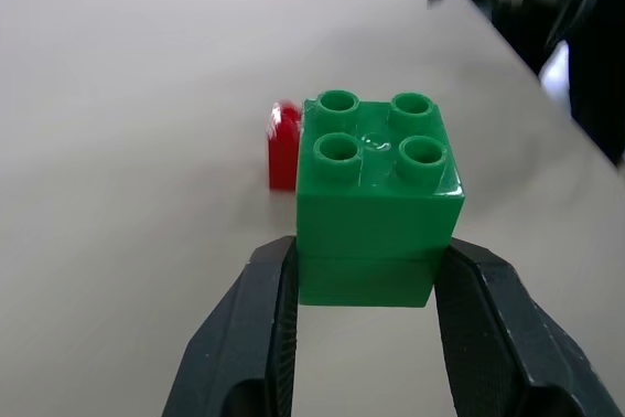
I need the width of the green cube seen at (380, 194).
3.3 cm.
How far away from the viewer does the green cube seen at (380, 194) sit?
8.7 cm.
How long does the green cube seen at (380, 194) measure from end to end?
4.9 cm.
